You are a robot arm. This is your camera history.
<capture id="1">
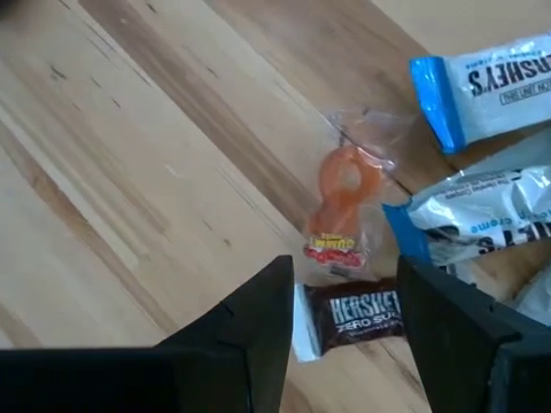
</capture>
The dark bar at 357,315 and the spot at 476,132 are 80 millimetres apart.
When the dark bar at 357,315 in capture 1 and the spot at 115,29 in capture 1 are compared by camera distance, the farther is the spot at 115,29 in capture 1.
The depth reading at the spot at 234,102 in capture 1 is 169 millimetres.
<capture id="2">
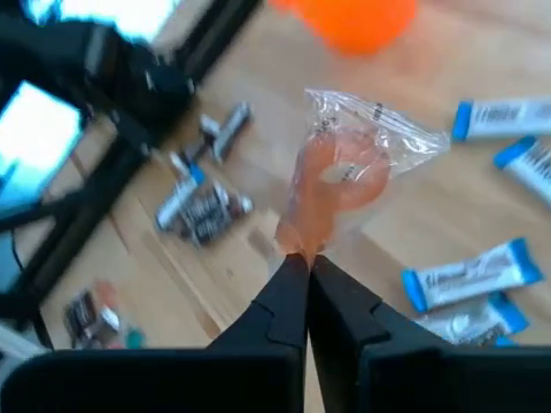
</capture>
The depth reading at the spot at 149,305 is 457 millimetres.
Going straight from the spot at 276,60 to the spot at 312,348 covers 432 millimetres.
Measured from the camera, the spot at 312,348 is 93 millimetres away.
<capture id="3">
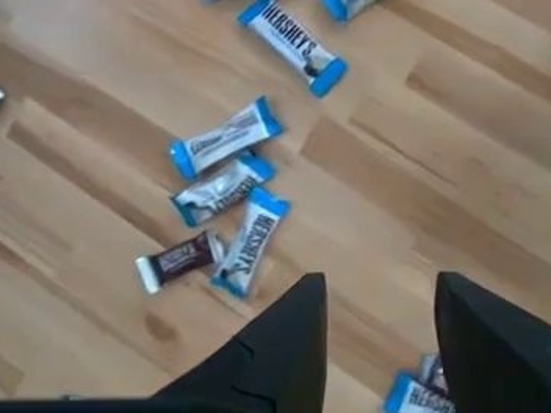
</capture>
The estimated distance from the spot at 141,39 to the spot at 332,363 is 322 millimetres.
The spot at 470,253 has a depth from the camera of 380 millimetres.
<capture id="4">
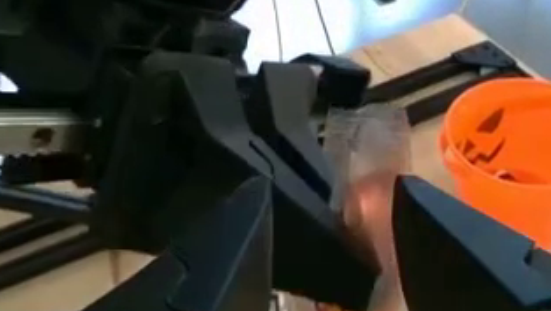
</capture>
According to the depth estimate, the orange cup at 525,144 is 606 millimetres from the camera.
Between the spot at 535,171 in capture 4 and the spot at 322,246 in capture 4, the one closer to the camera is the spot at 322,246 in capture 4.
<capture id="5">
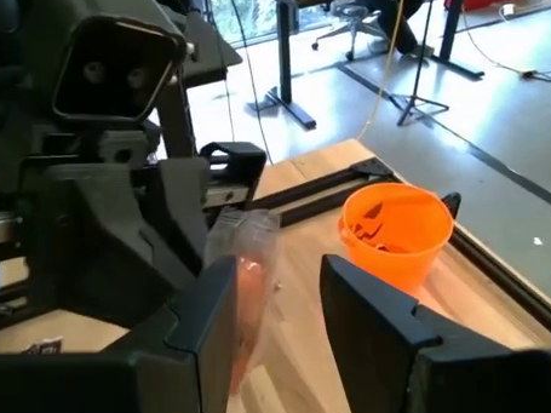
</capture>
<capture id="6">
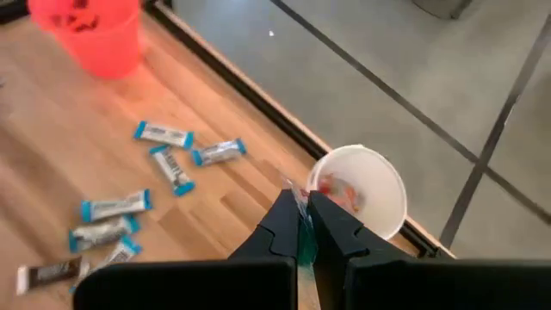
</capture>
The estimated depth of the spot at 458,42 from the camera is 2386 millimetres.
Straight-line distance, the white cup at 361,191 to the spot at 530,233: 1901 millimetres.
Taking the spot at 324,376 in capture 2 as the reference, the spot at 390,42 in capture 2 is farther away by 305 millimetres.
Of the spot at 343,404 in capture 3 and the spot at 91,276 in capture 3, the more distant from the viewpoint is the spot at 91,276 in capture 3.
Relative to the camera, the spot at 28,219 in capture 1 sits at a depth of 239 millimetres.
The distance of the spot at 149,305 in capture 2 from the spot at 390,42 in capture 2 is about 408 millimetres.
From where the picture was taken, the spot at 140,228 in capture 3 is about 467 millimetres away.
